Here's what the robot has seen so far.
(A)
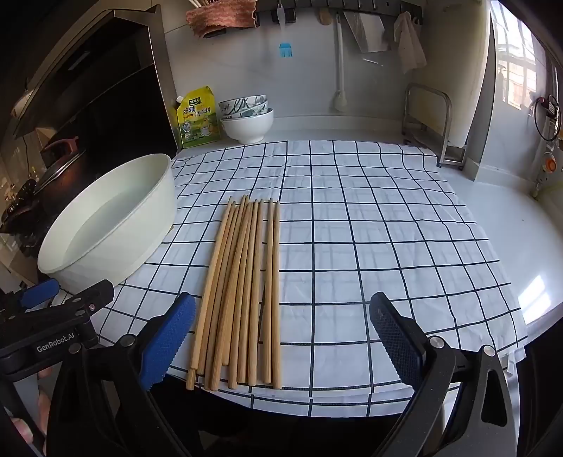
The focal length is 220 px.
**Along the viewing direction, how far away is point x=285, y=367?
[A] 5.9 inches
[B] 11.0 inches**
A

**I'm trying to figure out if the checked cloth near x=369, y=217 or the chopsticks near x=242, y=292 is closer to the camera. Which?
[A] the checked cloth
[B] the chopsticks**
B

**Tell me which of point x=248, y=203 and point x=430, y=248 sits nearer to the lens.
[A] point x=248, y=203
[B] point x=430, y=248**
B

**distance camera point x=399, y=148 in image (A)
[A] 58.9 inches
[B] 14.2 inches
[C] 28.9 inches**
B

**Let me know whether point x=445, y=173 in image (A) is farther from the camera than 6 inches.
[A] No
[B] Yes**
B

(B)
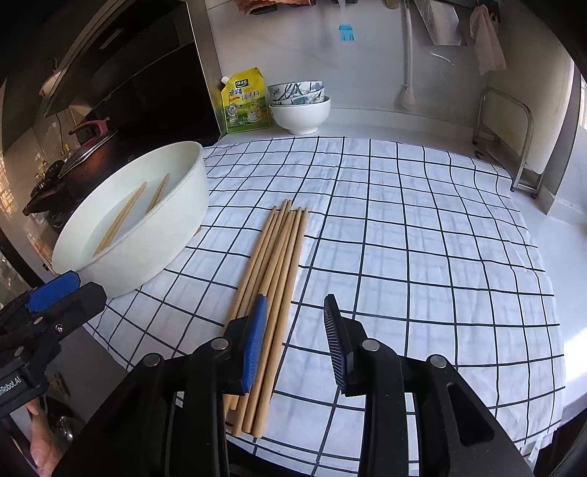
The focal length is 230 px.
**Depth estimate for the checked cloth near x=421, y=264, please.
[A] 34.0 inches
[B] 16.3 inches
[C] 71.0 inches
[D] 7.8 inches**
D

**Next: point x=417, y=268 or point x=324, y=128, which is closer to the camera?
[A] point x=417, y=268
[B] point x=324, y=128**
A

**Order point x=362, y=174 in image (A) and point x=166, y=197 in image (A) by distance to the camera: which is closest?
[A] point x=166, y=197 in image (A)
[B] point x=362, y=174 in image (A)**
A

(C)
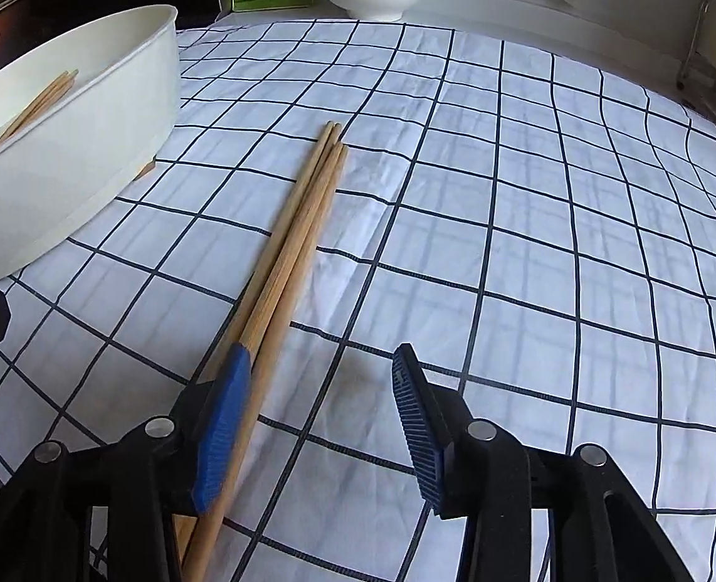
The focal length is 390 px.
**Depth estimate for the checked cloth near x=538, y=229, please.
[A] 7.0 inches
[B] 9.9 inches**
A

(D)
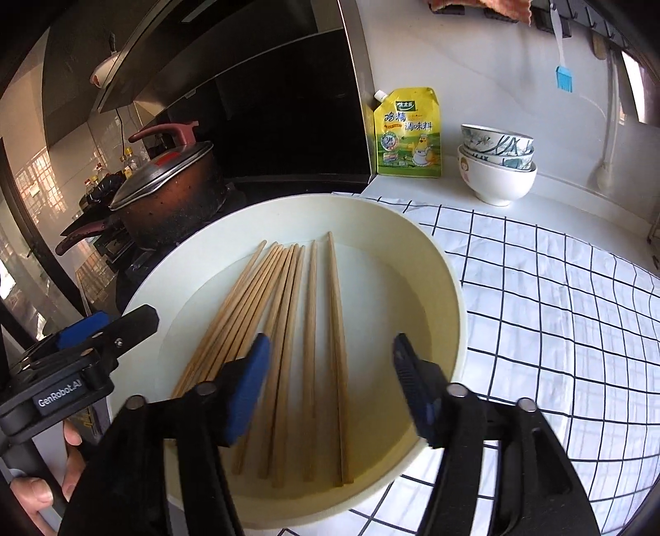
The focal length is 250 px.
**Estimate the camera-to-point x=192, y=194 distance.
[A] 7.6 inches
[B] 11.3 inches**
B

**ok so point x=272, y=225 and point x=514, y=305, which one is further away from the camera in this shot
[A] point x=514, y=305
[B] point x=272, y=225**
B

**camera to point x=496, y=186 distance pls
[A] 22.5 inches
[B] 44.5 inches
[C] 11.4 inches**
C

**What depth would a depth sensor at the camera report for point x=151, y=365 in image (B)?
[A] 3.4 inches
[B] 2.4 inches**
B

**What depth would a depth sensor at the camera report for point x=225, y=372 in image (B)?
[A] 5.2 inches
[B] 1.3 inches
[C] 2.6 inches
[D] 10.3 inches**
C

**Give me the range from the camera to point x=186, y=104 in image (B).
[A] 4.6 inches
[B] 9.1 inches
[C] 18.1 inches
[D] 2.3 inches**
C

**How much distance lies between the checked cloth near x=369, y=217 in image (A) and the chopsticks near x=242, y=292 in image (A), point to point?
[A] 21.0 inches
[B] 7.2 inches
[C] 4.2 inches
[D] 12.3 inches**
B

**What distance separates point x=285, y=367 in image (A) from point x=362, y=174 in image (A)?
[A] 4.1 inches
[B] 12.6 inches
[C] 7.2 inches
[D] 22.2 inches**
B

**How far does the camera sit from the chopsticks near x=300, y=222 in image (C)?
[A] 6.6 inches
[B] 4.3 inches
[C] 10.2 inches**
A

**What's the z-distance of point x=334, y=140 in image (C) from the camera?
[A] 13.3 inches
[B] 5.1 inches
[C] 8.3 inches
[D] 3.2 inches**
C

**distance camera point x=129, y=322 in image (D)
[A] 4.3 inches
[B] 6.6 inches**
A

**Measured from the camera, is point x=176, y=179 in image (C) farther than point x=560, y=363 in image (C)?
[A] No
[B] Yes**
B

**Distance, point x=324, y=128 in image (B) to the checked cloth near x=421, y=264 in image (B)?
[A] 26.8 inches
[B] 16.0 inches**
B

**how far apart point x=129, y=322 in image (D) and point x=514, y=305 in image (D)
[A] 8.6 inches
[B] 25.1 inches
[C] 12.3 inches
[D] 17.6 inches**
C

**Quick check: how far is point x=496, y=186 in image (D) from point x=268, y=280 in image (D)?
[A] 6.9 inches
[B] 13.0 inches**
B

